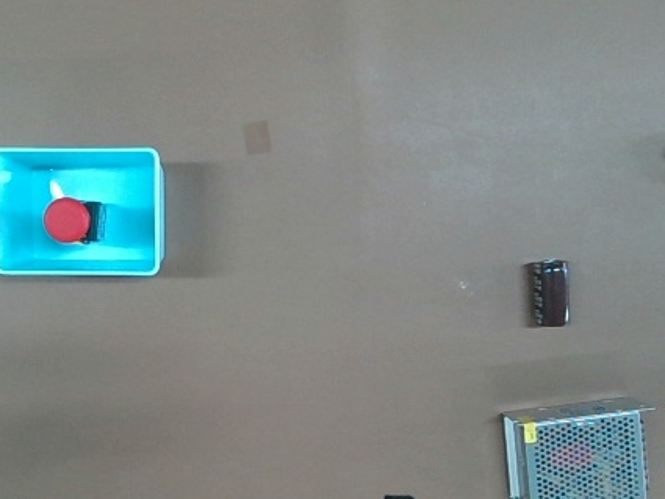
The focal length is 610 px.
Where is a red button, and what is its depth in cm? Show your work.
Position in the image: (69, 218)
Endpoints: (50, 204), (84, 237)
Apparent span = √((84 − 50)² + (237 − 204)²) = 47 px
Actual span ≈ 3.9 cm
Distance = focal length × actual span ÷ apparent span = 610 × 3.9 ÷ 47 = 50.6 cm
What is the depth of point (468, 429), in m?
0.598
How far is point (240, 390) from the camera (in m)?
0.598
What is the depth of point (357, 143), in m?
0.576
